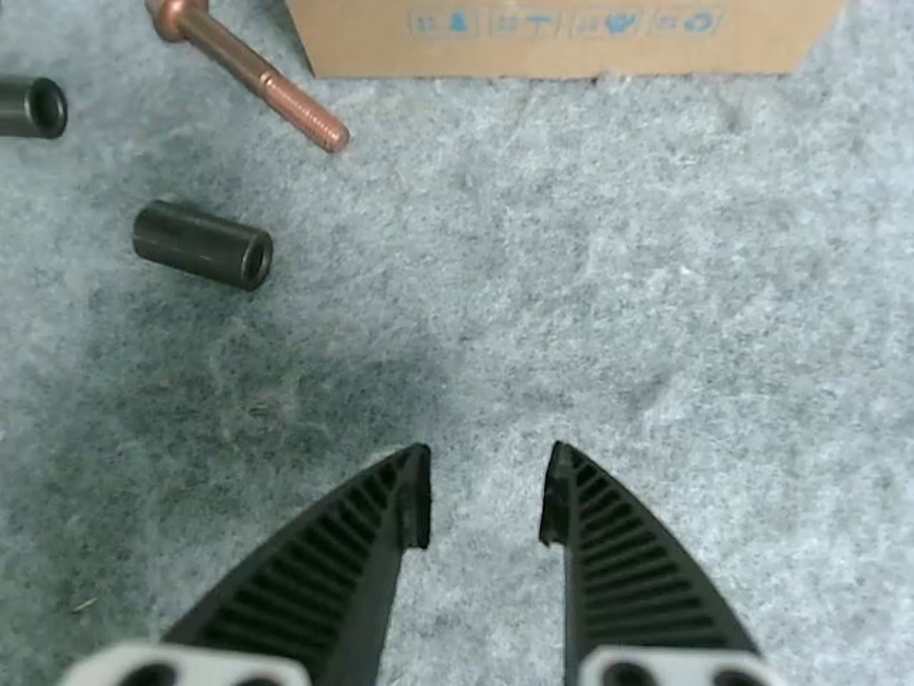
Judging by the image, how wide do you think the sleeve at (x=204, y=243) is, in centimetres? Approx. 1.7 cm
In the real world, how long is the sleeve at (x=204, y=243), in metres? Approx. 0.039 m
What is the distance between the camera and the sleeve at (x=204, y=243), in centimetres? Approx. 18.0 cm
